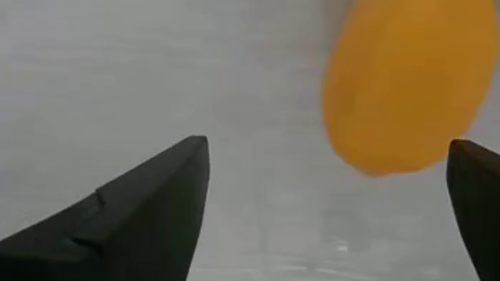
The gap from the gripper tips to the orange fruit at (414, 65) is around thirty-eight millimetres.
